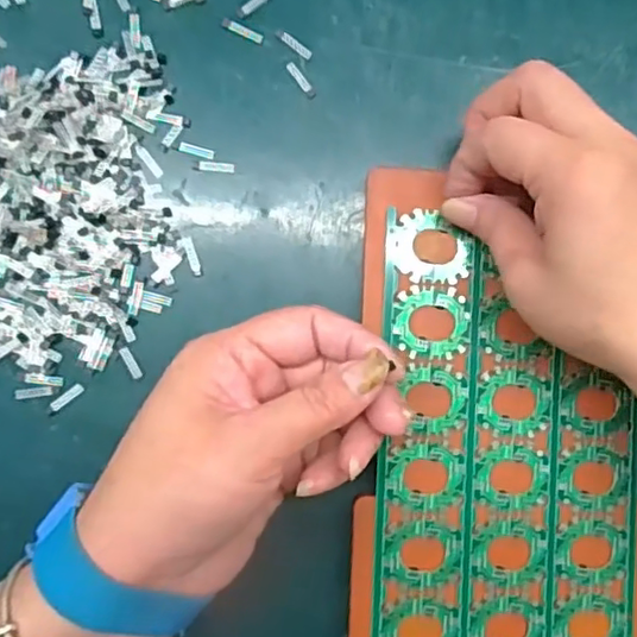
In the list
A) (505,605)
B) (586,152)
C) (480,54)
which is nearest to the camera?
(586,152)

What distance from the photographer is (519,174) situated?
9.41 inches

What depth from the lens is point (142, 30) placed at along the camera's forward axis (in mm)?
323

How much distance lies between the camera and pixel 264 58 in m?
0.32

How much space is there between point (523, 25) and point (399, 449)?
208 millimetres

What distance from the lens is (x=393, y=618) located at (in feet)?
0.95

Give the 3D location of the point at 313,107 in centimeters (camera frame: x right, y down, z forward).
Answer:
(0.1, -9.5, 31.8)

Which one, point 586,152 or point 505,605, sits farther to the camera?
point 505,605

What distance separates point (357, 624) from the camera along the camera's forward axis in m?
0.29

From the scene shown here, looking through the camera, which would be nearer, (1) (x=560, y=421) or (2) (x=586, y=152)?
(2) (x=586, y=152)

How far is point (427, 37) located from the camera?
317mm

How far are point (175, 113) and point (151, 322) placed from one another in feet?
0.30

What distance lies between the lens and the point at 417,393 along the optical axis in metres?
0.29

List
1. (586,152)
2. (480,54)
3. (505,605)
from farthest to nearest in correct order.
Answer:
(480,54)
(505,605)
(586,152)

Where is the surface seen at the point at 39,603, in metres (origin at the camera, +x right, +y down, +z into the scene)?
(-0.087, 0.094, 0.241)

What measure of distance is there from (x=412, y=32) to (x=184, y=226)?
0.450 feet

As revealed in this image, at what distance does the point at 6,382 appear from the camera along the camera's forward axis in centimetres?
31.8

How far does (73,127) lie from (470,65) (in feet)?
0.58

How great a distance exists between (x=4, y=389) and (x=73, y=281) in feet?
0.17

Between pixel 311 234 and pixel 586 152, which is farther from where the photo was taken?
pixel 311 234

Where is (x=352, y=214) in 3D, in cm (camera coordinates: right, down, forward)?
(1.9, -4.7, 31.7)

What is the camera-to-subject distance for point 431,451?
0.962 feet

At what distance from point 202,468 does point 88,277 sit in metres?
0.12
